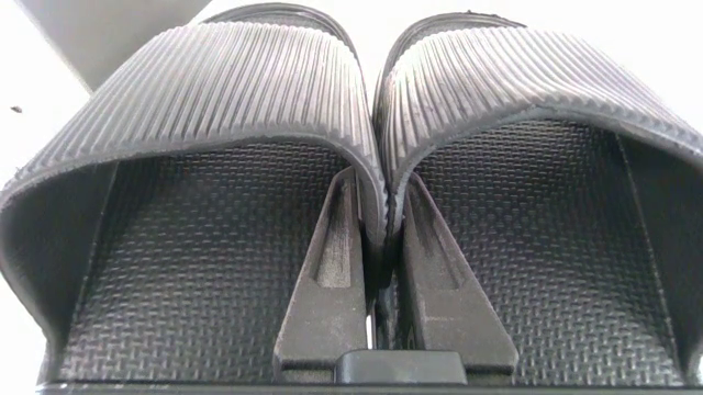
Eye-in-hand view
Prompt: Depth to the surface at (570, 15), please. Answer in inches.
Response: 14.3 in

